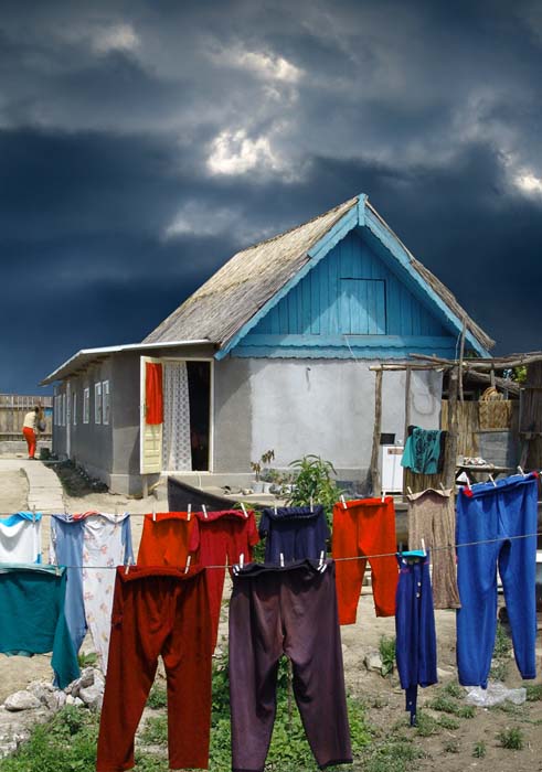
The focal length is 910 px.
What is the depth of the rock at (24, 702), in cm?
791.4
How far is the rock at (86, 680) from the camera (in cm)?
805.5
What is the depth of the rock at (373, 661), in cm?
903.1
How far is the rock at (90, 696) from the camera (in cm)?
786.3
